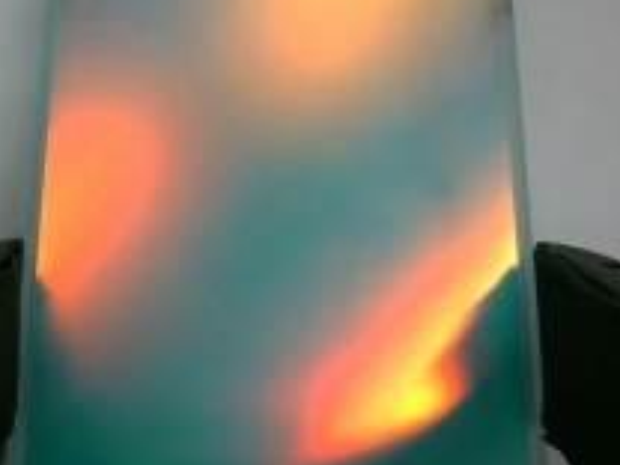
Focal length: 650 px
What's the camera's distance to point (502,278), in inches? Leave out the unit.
3

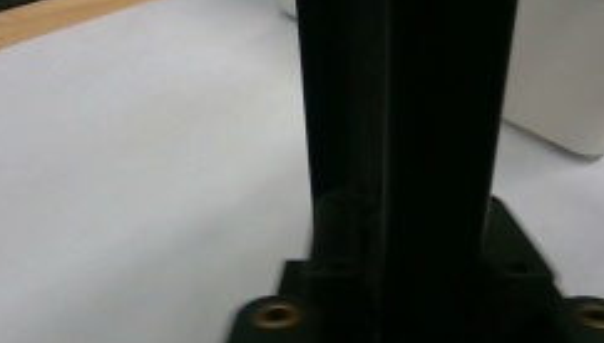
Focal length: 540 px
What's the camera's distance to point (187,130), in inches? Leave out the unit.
12

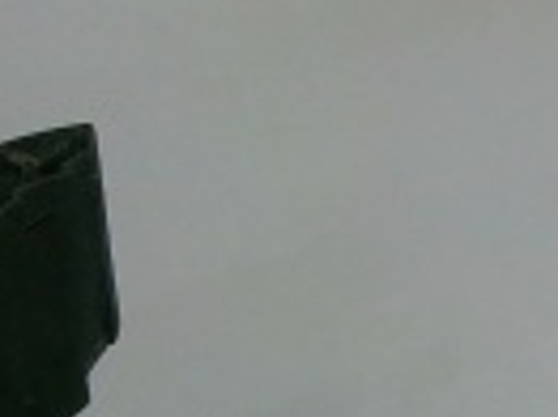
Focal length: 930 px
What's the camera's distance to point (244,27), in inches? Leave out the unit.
12

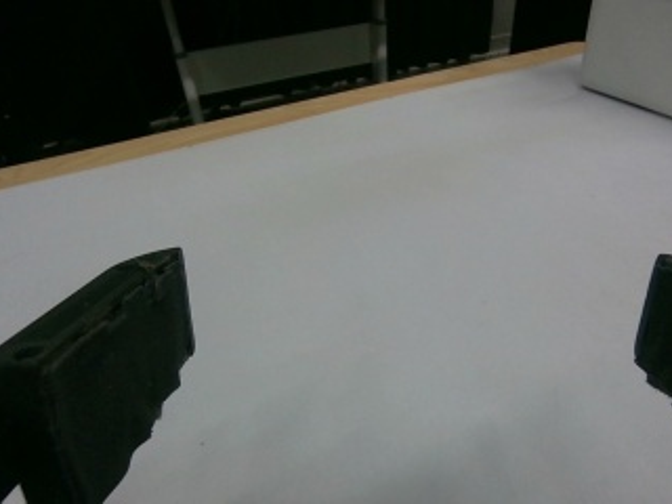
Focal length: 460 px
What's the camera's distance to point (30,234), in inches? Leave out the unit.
12

